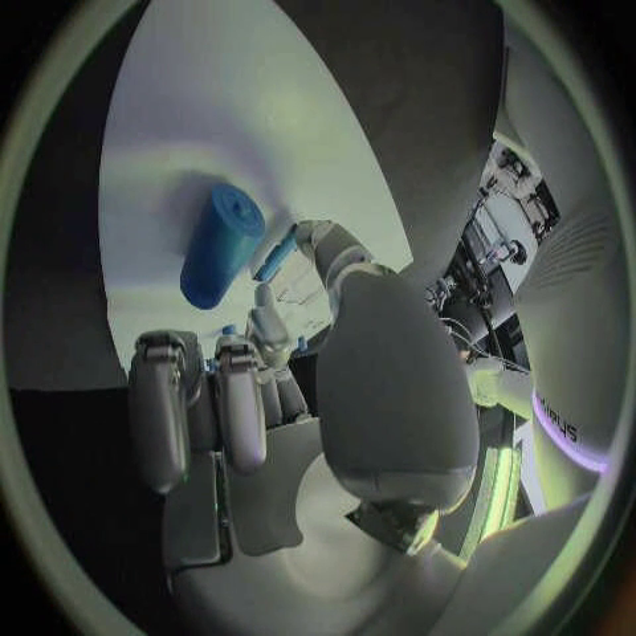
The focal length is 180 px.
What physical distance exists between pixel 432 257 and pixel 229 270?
41.1 cm

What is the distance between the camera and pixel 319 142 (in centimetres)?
8.3

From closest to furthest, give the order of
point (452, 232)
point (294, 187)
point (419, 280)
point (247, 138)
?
point (247, 138)
point (294, 187)
point (452, 232)
point (419, 280)

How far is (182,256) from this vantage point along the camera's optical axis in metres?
0.10

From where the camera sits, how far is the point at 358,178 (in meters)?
0.11

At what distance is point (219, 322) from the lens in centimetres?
19.2

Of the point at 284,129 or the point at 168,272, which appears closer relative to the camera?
the point at 284,129

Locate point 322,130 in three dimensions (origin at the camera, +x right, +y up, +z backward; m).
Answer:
(0.005, 0.083, -0.078)

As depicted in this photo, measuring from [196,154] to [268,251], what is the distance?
0.264ft

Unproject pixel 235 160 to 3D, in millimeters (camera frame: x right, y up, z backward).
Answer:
(-40, 65, -73)

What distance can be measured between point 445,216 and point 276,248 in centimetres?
25.7

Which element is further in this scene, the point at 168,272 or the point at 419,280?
the point at 419,280

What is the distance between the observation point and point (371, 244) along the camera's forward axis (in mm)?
195

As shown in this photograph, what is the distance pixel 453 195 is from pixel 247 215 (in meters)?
0.26

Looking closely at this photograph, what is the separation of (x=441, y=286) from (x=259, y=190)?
1328mm

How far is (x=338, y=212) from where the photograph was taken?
13.5 centimetres

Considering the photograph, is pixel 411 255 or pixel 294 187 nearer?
pixel 294 187

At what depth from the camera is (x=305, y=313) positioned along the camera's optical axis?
0.28 metres

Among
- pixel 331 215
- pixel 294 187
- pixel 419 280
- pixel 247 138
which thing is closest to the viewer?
pixel 247 138

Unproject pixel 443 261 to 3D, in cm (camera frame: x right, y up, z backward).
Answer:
(36.3, 12.6, -41.2)

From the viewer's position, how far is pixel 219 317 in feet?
0.60

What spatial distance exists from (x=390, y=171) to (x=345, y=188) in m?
0.04

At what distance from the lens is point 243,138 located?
0.07 m
